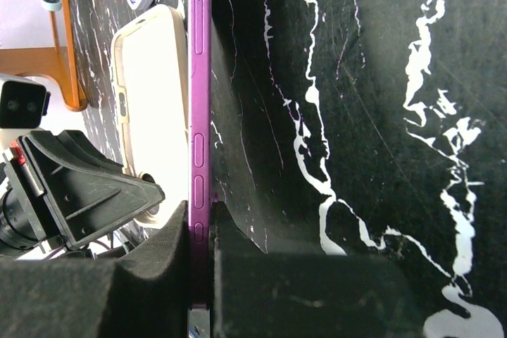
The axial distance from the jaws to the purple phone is 20 mm.
